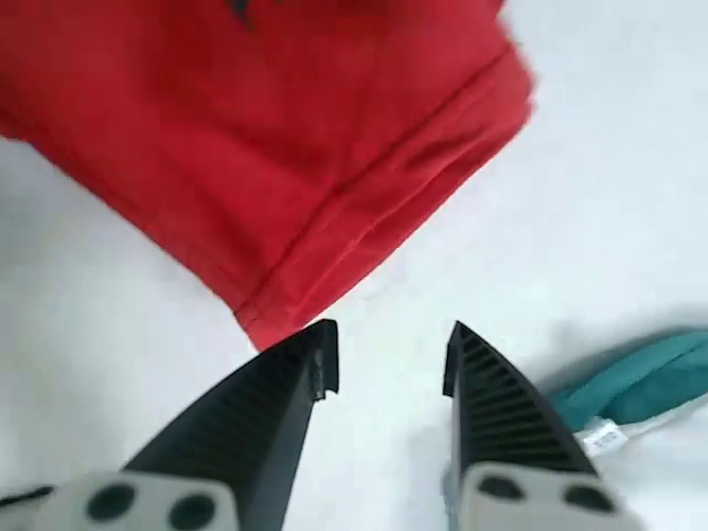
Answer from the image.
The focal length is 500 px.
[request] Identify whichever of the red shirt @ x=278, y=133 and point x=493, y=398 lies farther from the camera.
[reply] red shirt @ x=278, y=133
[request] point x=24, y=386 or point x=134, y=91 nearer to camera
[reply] point x=134, y=91
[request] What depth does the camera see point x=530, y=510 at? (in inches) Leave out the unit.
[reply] 2.8
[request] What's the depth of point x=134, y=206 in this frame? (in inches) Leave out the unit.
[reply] 8.0
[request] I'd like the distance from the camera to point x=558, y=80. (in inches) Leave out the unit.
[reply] 7.6
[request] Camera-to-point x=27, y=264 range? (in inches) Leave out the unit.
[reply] 8.2
